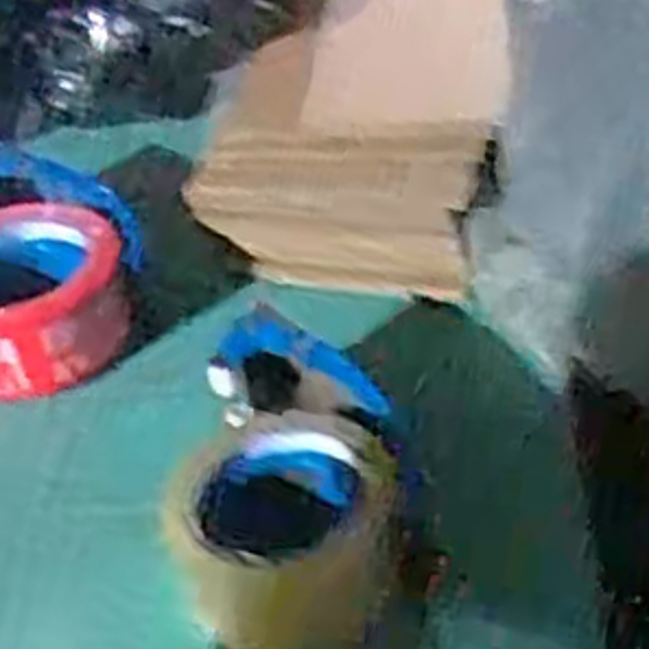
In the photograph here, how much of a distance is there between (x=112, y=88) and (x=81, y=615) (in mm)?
338

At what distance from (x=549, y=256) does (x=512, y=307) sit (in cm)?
4.0

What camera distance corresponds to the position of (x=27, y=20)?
0.866 m

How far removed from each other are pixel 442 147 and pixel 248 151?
0.106 m

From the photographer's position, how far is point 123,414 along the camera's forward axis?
719 mm

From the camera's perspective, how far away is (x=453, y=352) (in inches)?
30.42

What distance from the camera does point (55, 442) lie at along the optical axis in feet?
2.382

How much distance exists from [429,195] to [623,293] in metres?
0.119

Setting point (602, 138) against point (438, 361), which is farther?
point (438, 361)

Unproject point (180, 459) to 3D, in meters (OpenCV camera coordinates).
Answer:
(-0.065, 0.062, 0.684)

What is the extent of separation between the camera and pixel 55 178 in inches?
31.62

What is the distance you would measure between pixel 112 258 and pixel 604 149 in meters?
0.259

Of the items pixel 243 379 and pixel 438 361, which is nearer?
pixel 243 379

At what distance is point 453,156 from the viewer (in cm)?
74.4

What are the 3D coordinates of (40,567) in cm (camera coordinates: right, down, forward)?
(-12.7, 10.9, 67.9)

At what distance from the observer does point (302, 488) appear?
0.653m

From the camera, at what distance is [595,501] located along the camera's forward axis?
77.8cm

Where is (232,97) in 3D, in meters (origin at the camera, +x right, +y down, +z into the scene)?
(-0.052, -0.131, 0.853)

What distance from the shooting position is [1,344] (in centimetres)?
72.5

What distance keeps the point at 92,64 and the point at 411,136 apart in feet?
0.690
